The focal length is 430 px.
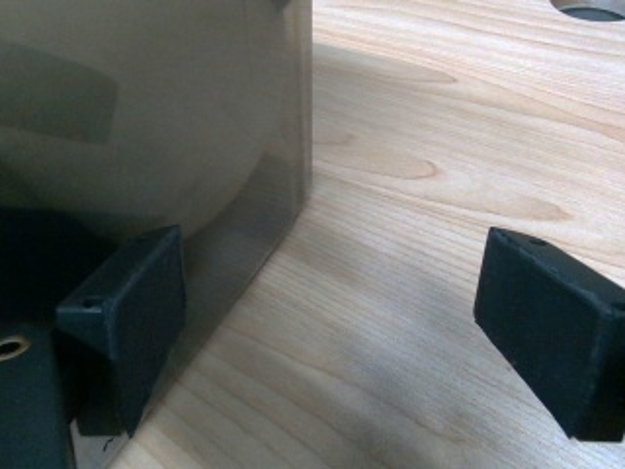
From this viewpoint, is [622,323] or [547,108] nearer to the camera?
[622,323]

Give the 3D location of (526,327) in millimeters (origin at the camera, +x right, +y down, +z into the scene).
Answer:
(42, 19, 87)

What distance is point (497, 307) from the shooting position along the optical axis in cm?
9.7

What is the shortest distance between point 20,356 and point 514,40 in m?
0.260

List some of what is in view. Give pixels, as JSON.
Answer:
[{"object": "wall", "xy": [71, 108]}]

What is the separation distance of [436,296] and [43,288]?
119mm

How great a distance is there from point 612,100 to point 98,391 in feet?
0.756

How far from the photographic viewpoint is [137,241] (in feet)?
0.285

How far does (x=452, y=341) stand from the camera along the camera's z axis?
13.9cm

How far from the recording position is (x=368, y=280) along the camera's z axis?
155mm

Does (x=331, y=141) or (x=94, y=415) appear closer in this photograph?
(x=94, y=415)

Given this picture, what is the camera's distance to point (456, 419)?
0.125 m

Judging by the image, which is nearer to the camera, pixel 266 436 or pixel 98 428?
pixel 98 428

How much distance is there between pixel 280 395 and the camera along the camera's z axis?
0.133 m

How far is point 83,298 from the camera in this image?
0.217ft

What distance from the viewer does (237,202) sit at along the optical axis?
13.8 cm

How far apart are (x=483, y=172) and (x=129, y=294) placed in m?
0.153

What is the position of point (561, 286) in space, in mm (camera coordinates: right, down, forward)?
(44, 9, 77)
